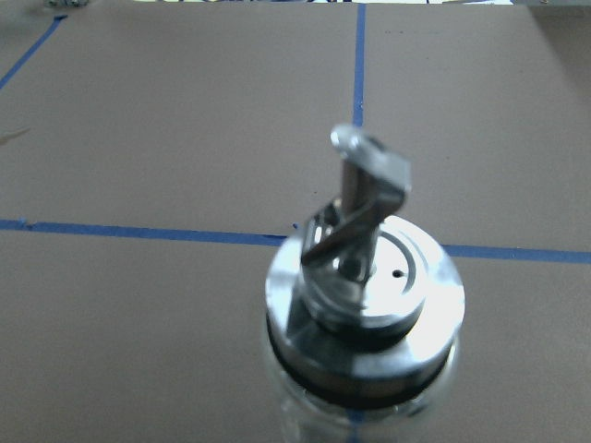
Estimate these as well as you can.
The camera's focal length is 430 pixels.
<question>Who's closer to the camera, the spot at (360, 337) or the spot at (223, 246)?</question>
<answer>The spot at (360, 337) is closer to the camera.</answer>
<question>Would the spot at (520, 174) be more than 0.5 m from the camera in this shot? Yes or no?</question>
<answer>No.</answer>
<question>Is the spot at (114, 85) nearer to the camera than the spot at (247, 340), or the other way round?</question>
<answer>The spot at (247, 340) is nearer.</answer>
